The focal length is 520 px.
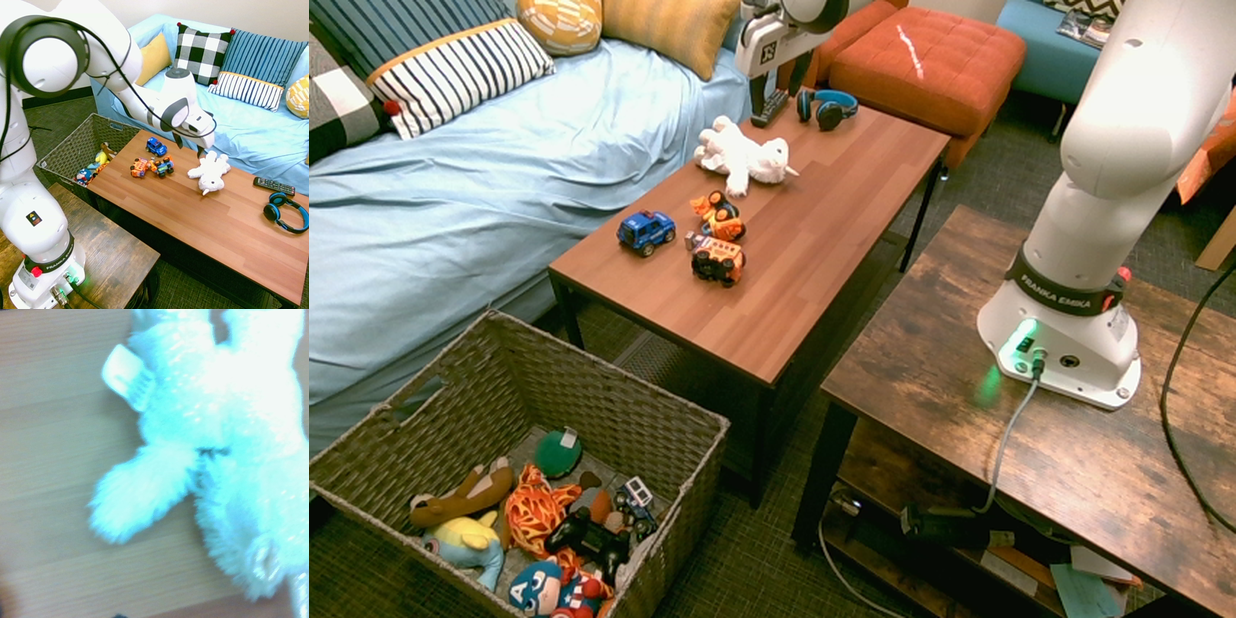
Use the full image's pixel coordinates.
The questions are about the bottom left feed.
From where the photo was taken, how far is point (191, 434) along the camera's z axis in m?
0.273

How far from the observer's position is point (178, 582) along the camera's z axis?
0.304 meters

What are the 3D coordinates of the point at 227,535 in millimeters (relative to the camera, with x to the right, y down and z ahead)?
(38, 38, 276)

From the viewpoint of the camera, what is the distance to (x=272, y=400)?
262 mm

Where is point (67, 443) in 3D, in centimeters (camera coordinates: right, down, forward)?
(-5.2, -1.2, 31.5)

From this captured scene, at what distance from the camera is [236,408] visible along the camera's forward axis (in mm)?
264

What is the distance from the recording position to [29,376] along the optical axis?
0.321 metres

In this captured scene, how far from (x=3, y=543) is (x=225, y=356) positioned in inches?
6.36

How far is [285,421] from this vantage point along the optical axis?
0.261m

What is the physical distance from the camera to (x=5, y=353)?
323mm

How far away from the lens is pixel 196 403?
266mm

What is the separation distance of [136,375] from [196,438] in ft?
0.158

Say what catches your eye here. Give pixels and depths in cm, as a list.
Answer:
- toy (237, 446): 26.7 cm

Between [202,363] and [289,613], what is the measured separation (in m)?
0.151

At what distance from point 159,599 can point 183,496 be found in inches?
2.43
